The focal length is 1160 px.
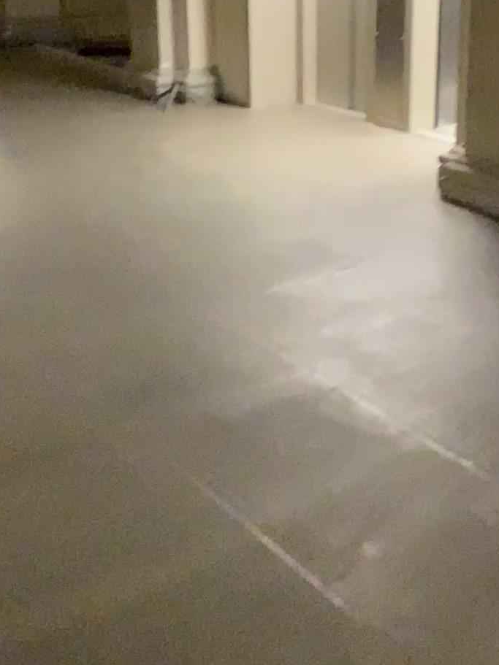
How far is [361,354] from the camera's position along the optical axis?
14.2ft

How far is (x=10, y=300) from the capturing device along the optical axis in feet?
16.2

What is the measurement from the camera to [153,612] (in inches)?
114

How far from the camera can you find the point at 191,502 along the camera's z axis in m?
3.38

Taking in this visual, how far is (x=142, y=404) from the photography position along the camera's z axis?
157 inches

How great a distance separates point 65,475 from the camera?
3545 millimetres

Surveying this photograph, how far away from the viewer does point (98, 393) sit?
161 inches

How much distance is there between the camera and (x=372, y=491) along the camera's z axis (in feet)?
11.2
